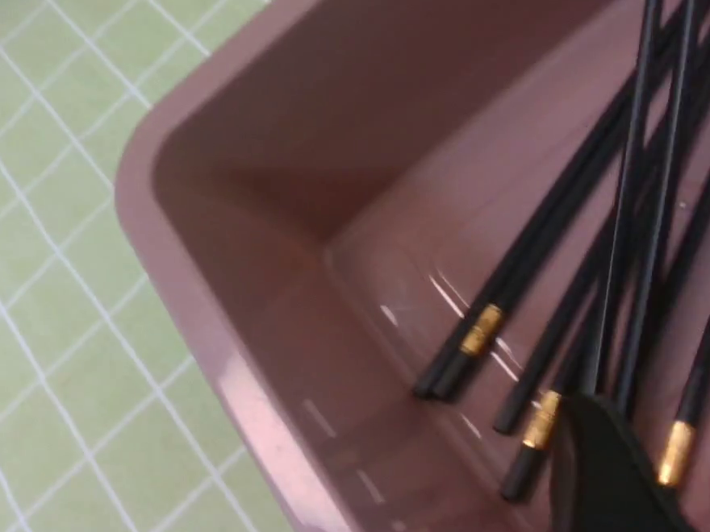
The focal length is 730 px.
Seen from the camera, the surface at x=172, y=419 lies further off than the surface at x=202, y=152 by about 68 millimeters.
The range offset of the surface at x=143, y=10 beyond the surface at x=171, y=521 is 125 millimeters.
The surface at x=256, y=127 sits 262 millimeters from the camera.
